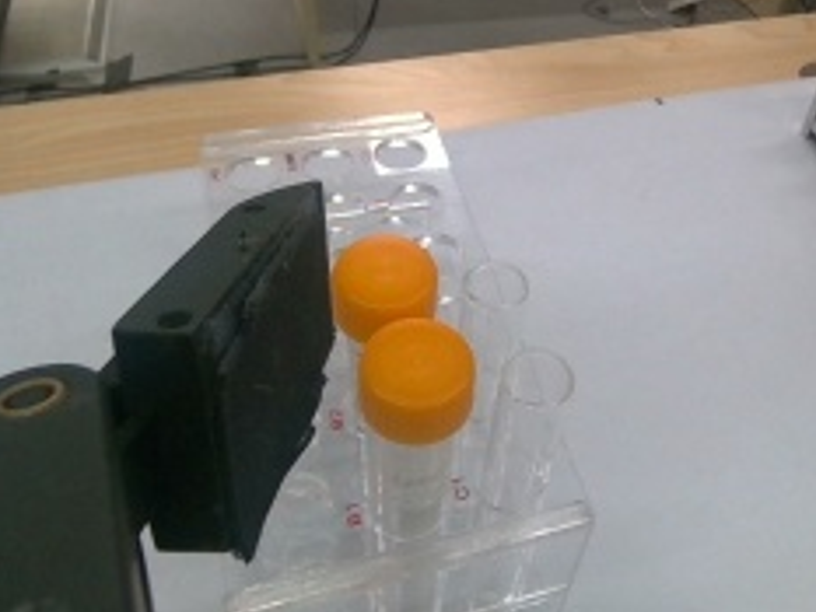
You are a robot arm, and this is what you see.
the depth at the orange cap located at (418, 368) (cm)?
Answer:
13.4 centimetres
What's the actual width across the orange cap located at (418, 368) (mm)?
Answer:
20 millimetres
